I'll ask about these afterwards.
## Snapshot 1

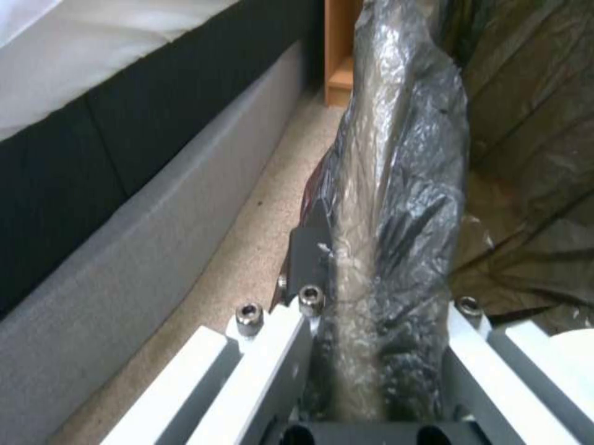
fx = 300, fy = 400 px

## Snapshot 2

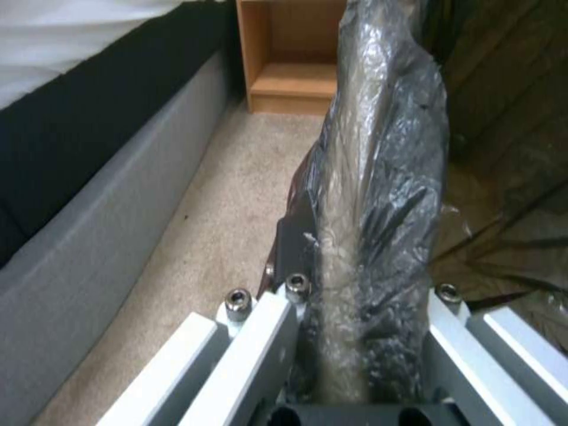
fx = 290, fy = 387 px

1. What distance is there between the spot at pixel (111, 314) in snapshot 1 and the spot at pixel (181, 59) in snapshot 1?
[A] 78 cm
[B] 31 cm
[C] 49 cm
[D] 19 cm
B
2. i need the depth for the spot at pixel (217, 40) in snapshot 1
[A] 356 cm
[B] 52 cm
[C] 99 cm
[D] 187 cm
B
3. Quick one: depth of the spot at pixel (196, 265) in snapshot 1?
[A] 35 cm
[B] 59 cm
B
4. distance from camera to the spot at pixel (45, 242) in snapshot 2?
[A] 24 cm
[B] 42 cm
B
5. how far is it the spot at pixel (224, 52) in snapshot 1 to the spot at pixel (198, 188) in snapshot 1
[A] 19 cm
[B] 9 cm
A
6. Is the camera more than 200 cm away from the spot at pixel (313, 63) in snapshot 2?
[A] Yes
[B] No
B
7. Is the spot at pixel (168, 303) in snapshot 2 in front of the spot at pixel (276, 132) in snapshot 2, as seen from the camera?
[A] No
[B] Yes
B
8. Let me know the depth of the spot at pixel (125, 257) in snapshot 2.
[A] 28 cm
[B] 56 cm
B
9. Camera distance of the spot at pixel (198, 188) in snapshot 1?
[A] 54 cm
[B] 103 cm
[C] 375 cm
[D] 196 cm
A
